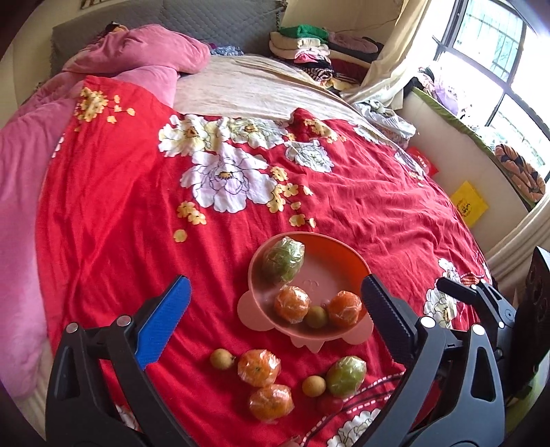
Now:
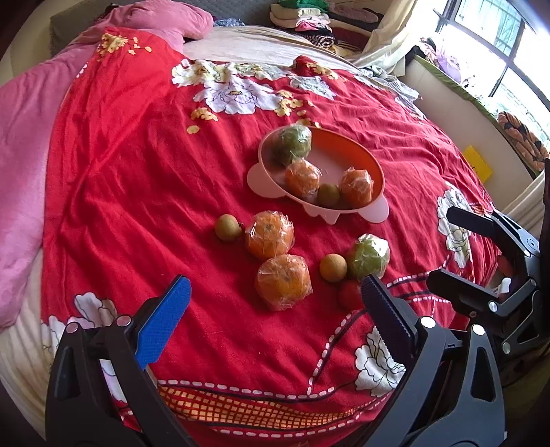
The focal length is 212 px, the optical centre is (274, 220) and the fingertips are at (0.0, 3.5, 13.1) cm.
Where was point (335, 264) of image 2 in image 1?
[315, 386]
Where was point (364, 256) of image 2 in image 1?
[341, 381]
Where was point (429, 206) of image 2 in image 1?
[416, 305]
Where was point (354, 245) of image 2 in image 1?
[334, 366]
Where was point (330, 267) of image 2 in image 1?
[311, 388]
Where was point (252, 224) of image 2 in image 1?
[243, 362]
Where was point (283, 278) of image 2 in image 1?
[269, 407]
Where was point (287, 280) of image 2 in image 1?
[273, 408]
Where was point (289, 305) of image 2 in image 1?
[274, 423]
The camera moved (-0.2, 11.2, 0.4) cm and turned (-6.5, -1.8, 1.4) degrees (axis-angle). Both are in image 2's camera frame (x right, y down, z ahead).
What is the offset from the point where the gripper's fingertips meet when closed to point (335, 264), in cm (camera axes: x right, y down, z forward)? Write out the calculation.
In image 1: (315, 386)
Lens distortion: too large to triangulate
Depth ≈ 17.8 cm
Right of the camera ≈ 5.3 cm
Down from the camera ≈ 3.9 cm
From the fingertips = (right, down, depth) − fingertips = (5.3, 3.9, 17.8) − (0.0, 3.5, 13.1) = (5.3, 0.4, 4.7) cm
Would the fingertips close on that exact spot? no
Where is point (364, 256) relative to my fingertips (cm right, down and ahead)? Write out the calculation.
In image 1: (341, 381)
Lens distortion: too large to triangulate
Depth ≈ 17.5 cm
Right of the camera ≈ 8.0 cm
Down from the camera ≈ 3.2 cm
From the fingertips = (right, down, depth) − fingertips = (8.0, 3.2, 17.5) − (0.0, 3.5, 13.1) = (8.0, -0.3, 4.4) cm
Would the fingertips close on that exact spot? no
